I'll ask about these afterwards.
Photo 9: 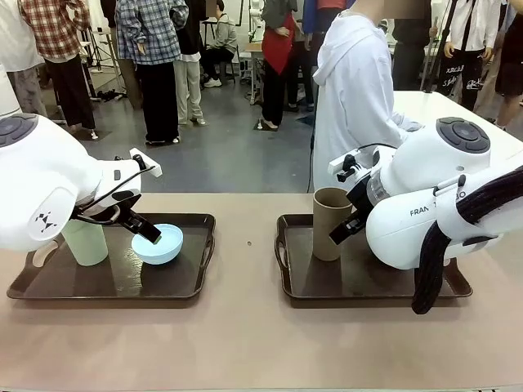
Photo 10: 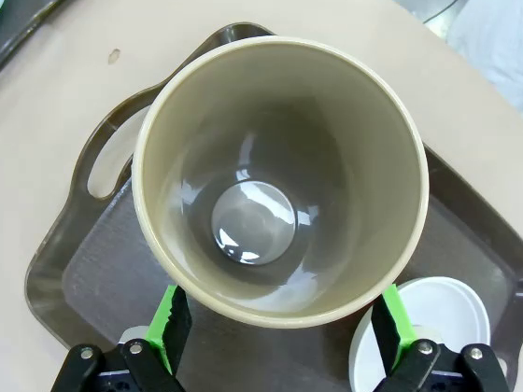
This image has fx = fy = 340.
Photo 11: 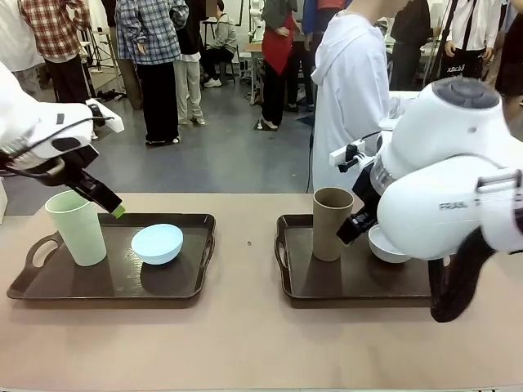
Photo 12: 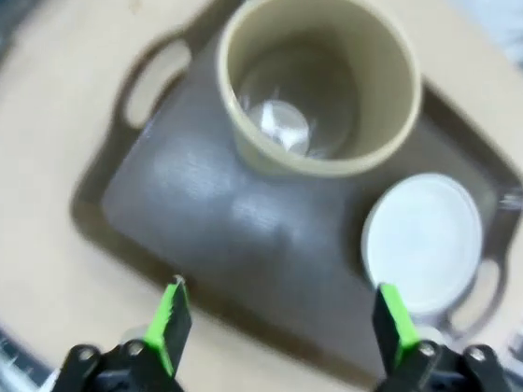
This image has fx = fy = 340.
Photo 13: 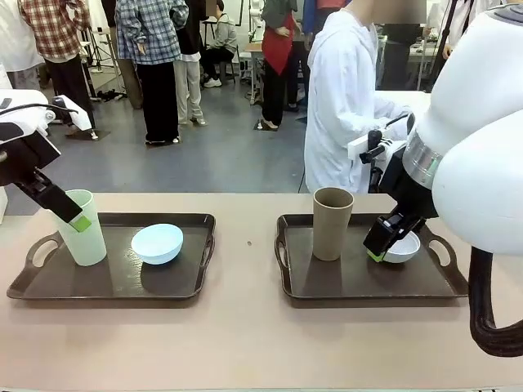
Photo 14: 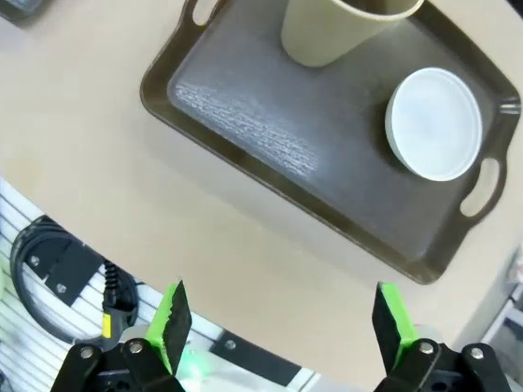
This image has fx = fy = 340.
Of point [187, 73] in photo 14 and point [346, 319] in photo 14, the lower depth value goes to point [187, 73] in photo 14.
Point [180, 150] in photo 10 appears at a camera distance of 121 mm.
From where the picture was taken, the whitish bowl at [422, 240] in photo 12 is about 274 mm away.
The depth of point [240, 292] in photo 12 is 287 mm.
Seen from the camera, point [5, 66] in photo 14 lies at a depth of 302 mm.
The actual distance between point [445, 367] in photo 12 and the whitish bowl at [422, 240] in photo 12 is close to 210 mm.
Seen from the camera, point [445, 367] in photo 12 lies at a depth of 83 mm.
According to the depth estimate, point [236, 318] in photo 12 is 277 mm from the camera.
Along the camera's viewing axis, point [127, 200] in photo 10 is 245 mm out.
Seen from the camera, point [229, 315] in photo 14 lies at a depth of 361 mm.
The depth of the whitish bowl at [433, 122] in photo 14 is 347 mm.
